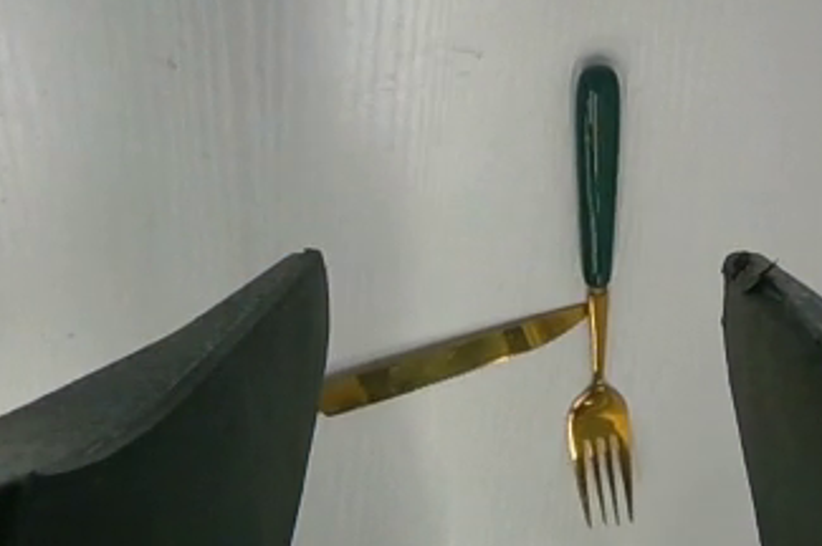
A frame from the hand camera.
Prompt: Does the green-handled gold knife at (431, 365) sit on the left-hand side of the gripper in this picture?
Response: Yes

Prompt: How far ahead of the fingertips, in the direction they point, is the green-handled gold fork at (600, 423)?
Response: About 8 centimetres

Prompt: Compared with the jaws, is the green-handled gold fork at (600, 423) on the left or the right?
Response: Right

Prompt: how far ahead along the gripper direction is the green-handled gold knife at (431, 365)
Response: About 9 centimetres

